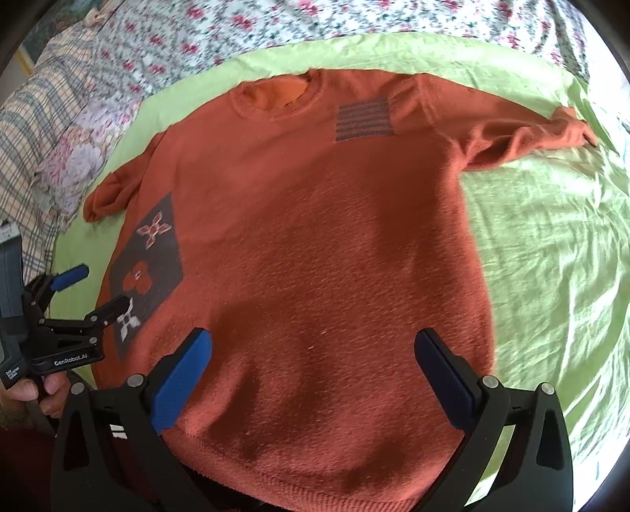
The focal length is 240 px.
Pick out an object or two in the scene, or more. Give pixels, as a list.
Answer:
- light green sheet (551,256)

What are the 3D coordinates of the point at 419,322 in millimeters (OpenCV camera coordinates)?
(72, 42, 149)

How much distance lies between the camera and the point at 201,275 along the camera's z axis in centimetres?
24.3

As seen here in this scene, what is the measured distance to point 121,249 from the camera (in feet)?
0.978

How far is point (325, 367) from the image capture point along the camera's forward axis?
6.33 inches

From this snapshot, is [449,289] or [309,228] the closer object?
[449,289]

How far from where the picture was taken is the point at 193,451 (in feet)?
0.507

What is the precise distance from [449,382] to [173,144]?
47.7cm

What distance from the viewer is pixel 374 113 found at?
26.0 centimetres

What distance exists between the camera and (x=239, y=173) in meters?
0.289

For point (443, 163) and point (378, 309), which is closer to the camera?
point (378, 309)

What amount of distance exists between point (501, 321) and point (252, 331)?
198 millimetres

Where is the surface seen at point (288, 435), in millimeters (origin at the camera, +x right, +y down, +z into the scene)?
(-18, 129, 144)

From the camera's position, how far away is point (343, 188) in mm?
227

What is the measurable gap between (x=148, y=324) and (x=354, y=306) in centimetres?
23.7

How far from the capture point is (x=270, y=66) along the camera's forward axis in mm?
362

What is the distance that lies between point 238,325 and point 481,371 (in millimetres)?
196

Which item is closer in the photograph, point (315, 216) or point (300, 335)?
point (300, 335)
